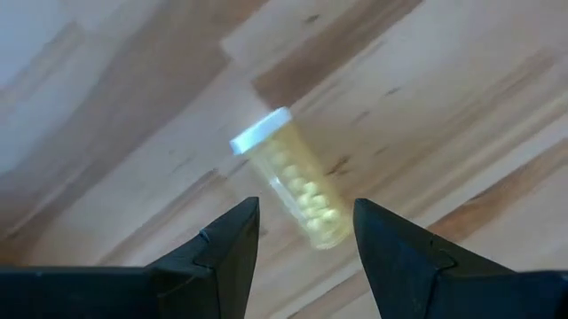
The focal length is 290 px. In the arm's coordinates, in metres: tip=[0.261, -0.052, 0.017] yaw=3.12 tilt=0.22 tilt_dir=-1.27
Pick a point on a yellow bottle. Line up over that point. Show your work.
Yellow bottle: pixel (297, 191)
Going straight down, the gripper lands at: (311, 189)
Error right in the picture ≈ -0.007 m
Error up in the picture ≈ -0.002 m
Picture right, in the arm's axes = (cos(yaw), sin(yaw)) = (cos(3.12), sin(3.12)) = (-1.000, 0.022)
Picture up, in the arm's axes = (-sin(yaw), cos(yaw)) = (-0.022, -1.000)
Move = error right × picture right + error up × picture up = -0.007 × (-1.000, 0.022) + (-0.002) × (-0.022, -1.000) = (0.007, 0.002) m
New position = tip + move = (0.261, -0.052) + (0.007, 0.002) = (0.268, -0.050) m
Length of the move = √(0.007² + 0.002²) = 0.007 m
Lined up to begin with (within 0.02 m)? 0.007 < 0.02, so yes
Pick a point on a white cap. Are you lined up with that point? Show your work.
White cap: pixel (260, 131)
Going straight down, the gripper lands at: (311, 189)
Error right in the picture ≈ -0.026 m
Error up in the picture ≈ 0.028 m
Picture right, in the arm's axes = (cos(yaw), sin(yaw)) = (cos(3.12), sin(3.12)) = (-1.000, 0.022)
Picture up, in the arm's axes = (-sin(yaw), cos(yaw)) = (-0.022, -1.000)
Move = error right × picture right + error up × picture up = -0.026 × (-1.000, 0.022) + 0.028 × (-0.022, -1.000) = (0.025, -0.029) m
New position = tip + move = (0.261, -0.052) + (0.025, -0.029) = (0.286, -0.081) m
Length of the move = √(0.025² + (-0.029)²) = 0.038 m
Lined up (within 0.02 m)? 0.038 ≥ 0.02, so no
